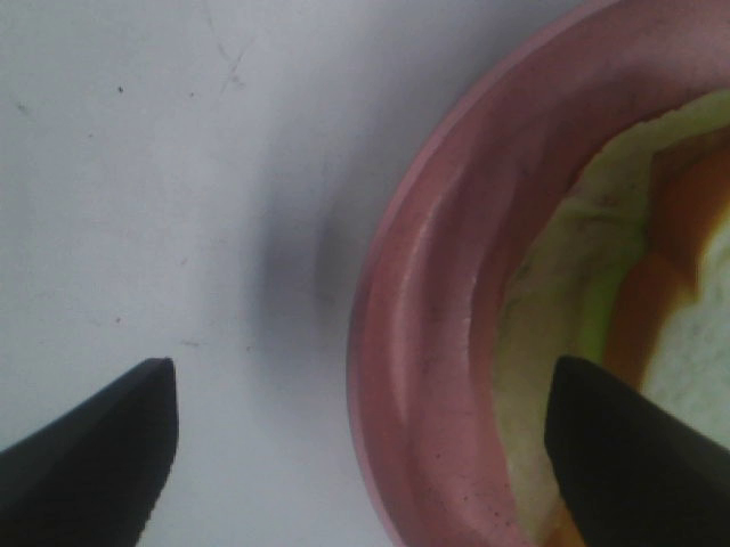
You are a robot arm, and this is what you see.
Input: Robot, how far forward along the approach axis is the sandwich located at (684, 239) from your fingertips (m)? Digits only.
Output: 0.026
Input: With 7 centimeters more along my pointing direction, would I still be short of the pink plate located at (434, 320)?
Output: No
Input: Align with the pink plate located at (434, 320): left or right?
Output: right
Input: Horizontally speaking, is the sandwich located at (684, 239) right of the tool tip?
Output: Yes
